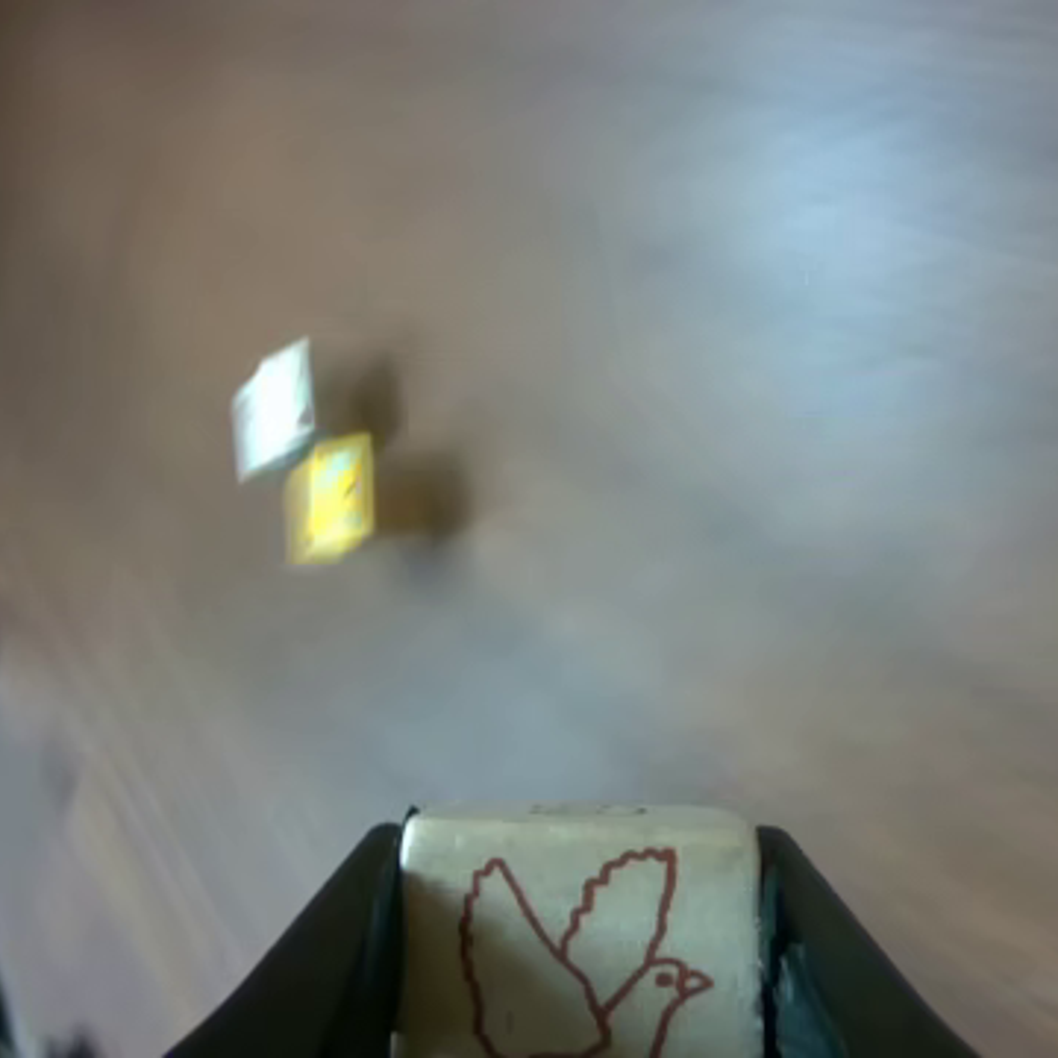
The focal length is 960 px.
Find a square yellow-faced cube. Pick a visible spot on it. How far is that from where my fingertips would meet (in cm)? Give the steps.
Where the fingertips would meet: at (584, 877), depth ~ 9.5 cm
Square yellow-faced cube: at (333, 480), depth ~ 27.9 cm
Forward = object depth - fingertip depth = 27.9 - 9.5 = 18.4 cm
Right of the fingertips ~ -7.4 cm
Down from the fingertips ~ -4.8 cm
Straight-line distance = sqrt(forward**2 + right**2 + down**2) = sqrt(18.4**2 + (-7.4)**2 + (-4.8)**2) = 20.4 cm
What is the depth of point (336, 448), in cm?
28.4
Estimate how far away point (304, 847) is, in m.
0.339
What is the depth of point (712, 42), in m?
0.231
